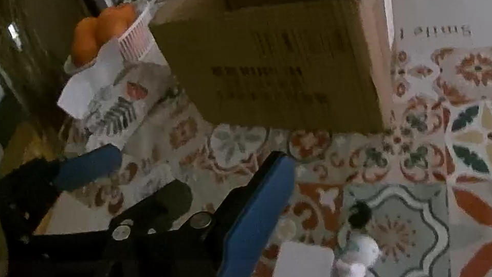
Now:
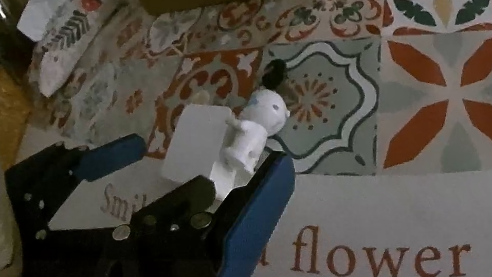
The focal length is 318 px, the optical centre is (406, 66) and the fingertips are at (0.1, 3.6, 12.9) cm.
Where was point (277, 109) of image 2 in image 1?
[374, 252]
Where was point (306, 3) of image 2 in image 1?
[375, 144]
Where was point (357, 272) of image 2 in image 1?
out of view
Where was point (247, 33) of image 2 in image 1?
[322, 167]
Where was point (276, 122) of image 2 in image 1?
[372, 261]
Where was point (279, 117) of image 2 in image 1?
[375, 257]
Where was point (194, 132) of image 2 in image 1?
[299, 267]
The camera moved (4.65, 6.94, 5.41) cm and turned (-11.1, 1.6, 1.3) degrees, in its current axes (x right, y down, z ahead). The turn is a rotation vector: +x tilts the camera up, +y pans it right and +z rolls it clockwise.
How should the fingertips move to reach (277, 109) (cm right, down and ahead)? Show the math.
Same point in image 1: (374, 252)
Lens distortion: large, but it mostly cancels out here
Without the rotation = (374, 252) rotated by (11.1, -1.6, -1.3) degrees = (371, 178)
Shift in x = 371 - 277 = 94 px
Pixels from centre = 371 - 406 = -35 px
Depth = (focal length * move right - pixels from centre * move ahead) / shift = (318 * 4.65 - (-35) * 5.41) / 94 = (1478.7 - (-189.35)) / 94 = 1668.05 / 94 = 17.7 cm
Right of the camera ≈ -7.7 cm
Down from the camera ≈ 2.5 cm
Offset = (right, down, depth) - fingertips = (-7.7, 2.5, 17.7) - (0.1, 3.6, 12.9) = (-7.8, -1.1, 4.8) cm
If I closed now, would that point be between the fingertips? no
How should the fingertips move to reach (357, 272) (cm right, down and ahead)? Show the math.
Same point in image 1: out of view, so can't triangulate
Estimated depth ≈ 12.8 cm
Right of the camera ≈ -2.4 cm
Down from the camera ≈ 9.8 cm
Offset = (right, down, depth) - fingertips = (-2.4, 9.8, 12.8) - (0.1, 3.6, 12.9) = (-2.5, 6.2, -0.1) cm
If I closed now, would that point be between the fingertips? no
